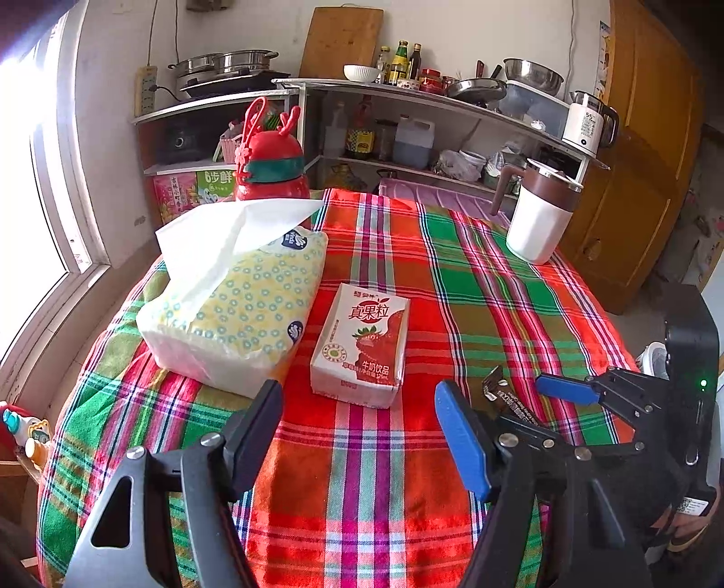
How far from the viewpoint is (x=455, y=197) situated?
1028 millimetres

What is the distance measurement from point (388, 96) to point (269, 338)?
992 mm

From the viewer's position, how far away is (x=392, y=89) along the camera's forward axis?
2.012 feet

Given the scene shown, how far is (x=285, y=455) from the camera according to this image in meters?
0.140

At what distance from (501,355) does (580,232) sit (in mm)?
1212

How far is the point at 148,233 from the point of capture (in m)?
0.986

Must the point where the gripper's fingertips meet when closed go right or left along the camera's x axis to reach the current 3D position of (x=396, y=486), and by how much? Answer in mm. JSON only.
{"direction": "right", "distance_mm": 22}

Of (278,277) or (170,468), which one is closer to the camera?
(170,468)

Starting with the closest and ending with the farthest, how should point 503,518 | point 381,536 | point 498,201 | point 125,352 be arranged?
1. point 503,518
2. point 381,536
3. point 125,352
4. point 498,201

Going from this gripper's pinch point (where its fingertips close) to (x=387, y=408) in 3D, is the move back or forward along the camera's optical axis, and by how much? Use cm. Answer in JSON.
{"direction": "forward", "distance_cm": 3.6}

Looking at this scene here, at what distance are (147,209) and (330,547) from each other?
1.374 m

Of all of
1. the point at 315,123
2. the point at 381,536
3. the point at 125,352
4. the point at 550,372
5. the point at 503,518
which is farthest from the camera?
the point at 315,123

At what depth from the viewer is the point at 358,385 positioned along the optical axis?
0.148m

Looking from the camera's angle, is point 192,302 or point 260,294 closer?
point 192,302

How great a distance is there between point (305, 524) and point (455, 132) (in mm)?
1385

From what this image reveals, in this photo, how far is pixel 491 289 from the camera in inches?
10.94

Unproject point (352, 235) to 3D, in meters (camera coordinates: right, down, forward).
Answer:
(-0.006, -0.088, 0.317)

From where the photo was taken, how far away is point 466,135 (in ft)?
3.375

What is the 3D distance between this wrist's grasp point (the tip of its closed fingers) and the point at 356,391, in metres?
0.028

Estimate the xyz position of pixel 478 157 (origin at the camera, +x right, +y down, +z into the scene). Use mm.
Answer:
(532, -680, 1012)

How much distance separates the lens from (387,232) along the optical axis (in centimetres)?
33.4

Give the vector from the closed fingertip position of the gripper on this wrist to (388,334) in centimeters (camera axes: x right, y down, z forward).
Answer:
(1.9, -2.0, 4.0)

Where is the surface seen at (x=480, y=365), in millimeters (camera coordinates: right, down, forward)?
(96, 43, 202)

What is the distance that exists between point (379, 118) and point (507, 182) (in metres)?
0.896

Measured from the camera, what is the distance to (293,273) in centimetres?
17.9

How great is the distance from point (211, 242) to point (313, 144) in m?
0.969

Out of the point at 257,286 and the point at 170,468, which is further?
the point at 257,286
